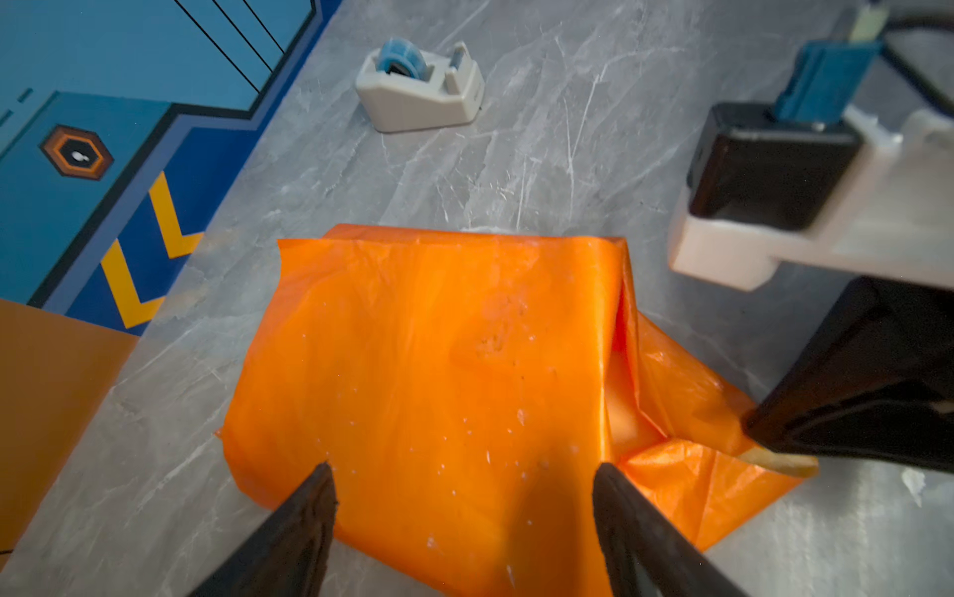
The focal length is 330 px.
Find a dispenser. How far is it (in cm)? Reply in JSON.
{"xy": [421, 92], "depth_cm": 30.7}
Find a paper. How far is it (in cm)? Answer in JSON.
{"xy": [438, 361], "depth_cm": 14.4}
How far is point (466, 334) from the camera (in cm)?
14.4
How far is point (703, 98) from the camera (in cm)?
25.0
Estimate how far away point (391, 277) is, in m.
0.168
